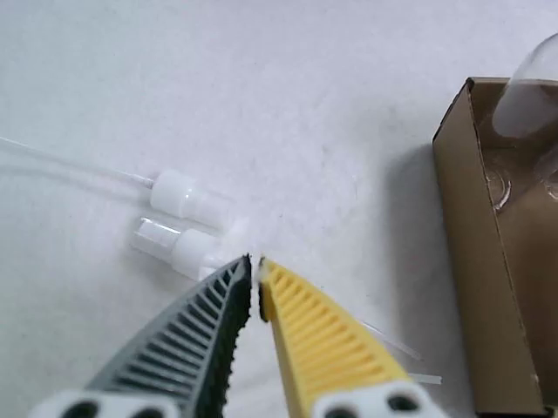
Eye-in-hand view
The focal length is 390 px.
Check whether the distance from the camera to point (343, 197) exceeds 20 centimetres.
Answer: Yes
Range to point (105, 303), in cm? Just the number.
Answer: 23.0
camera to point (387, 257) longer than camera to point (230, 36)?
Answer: No
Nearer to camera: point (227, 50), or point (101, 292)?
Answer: point (101, 292)
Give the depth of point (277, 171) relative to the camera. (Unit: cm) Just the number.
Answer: 26.9
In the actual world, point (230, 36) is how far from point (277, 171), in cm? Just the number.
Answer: 14.3
